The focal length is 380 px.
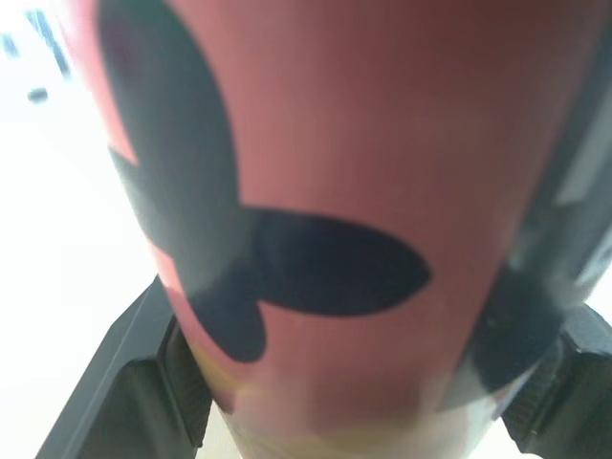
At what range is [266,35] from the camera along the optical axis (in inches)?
1.73

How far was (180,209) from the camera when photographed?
63mm

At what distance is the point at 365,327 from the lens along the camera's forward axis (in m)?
0.066

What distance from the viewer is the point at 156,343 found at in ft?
0.205

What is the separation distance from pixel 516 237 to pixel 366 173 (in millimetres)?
26

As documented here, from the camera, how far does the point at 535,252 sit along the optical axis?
0.195ft

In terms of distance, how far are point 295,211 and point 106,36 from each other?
0.035 meters

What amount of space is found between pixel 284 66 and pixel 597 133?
0.043 meters

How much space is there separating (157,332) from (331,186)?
39 millimetres

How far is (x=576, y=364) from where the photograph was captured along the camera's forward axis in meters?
0.063

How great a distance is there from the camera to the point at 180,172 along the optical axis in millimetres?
59

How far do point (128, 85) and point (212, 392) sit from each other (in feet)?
0.179

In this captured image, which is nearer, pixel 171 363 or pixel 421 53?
pixel 421 53

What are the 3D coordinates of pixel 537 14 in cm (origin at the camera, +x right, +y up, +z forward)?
(2.6, 2.4, 4.1)

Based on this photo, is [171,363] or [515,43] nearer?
[515,43]

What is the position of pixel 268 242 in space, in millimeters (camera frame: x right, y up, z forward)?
(-6, -2, 60)

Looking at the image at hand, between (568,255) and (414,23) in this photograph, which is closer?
(414,23)

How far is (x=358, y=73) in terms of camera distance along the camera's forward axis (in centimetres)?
4.4

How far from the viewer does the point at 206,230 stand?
0.207ft

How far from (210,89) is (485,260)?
0.048 m

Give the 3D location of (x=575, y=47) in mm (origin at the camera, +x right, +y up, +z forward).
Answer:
(31, 21, 44)
